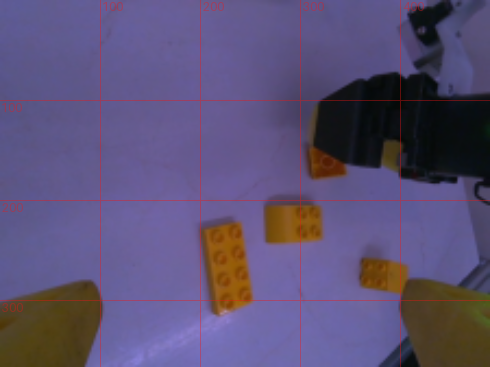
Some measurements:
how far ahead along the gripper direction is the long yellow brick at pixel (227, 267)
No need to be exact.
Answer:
10 cm
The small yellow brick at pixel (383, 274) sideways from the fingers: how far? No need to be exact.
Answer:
right by 14 cm
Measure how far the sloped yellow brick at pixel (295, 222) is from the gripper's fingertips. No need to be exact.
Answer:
17 cm
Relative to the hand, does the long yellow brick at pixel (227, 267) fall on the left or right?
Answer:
left
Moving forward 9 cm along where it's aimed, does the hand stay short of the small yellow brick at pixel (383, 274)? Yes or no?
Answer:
yes
